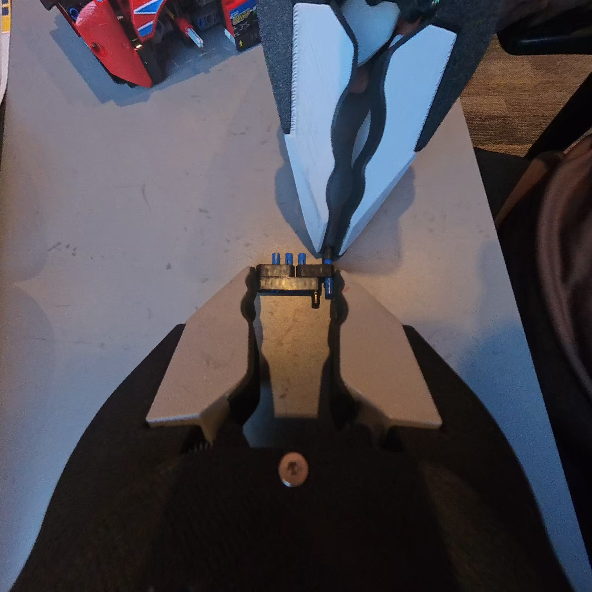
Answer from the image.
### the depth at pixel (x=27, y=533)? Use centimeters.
12.0

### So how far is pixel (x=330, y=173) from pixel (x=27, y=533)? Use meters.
0.228

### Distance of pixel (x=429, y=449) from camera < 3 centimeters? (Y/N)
N

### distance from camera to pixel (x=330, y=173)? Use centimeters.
12.2

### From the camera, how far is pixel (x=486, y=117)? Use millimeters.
1040

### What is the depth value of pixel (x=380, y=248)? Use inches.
6.3

